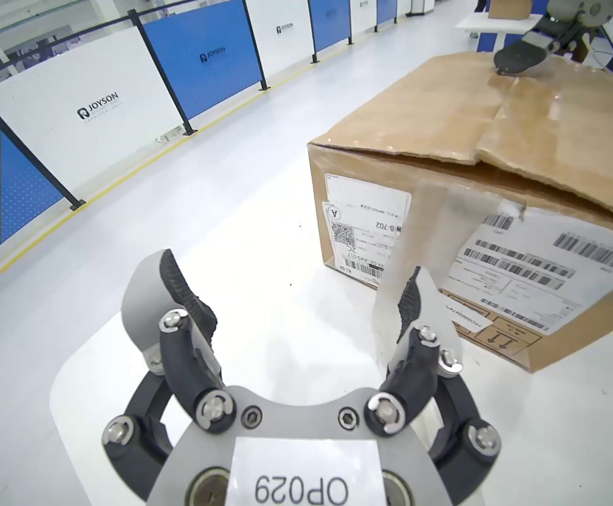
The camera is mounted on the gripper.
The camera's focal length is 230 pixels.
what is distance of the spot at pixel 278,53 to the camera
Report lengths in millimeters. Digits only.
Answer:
3176
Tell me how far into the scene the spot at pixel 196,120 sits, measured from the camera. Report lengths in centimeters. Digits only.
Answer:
271.3
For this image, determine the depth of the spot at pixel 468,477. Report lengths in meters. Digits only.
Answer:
0.060
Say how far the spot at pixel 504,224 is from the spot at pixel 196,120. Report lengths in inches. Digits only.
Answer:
132.1
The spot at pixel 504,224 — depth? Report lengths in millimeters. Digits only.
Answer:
128
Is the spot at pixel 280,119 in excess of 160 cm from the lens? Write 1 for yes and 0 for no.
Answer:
1
